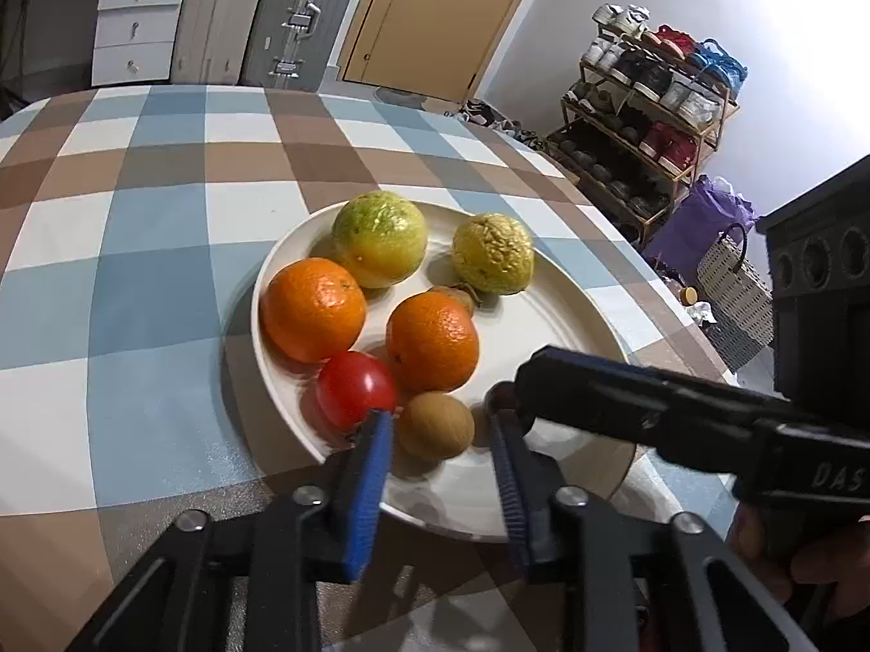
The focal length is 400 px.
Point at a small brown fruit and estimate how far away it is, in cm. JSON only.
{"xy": [437, 425], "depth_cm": 15.6}
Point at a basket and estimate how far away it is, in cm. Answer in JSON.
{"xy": [733, 299], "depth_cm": 101.1}
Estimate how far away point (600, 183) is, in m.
1.75
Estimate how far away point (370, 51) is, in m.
2.19
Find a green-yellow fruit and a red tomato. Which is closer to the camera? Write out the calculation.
Green-yellow fruit: at (379, 239), depth ≈ 20.1 cm
Red tomato: at (355, 389), depth ≈ 15.3 cm
Compare the depths: 15.3 < 20.1
Closer: red tomato
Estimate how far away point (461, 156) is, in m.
0.47
